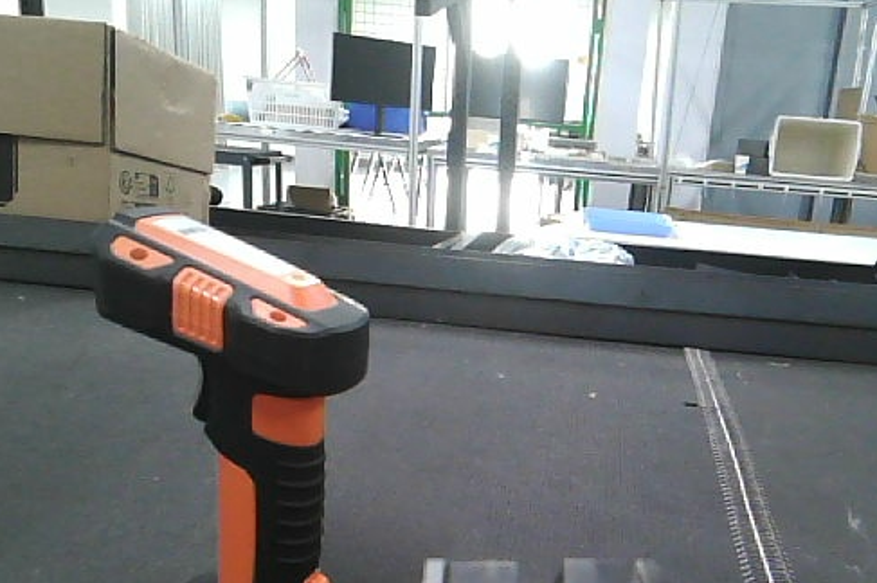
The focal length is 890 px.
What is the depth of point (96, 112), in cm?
100.2
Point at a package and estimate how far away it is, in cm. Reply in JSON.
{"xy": [94, 121], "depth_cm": 100.4}
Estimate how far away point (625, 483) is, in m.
0.620
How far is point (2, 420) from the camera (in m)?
0.641
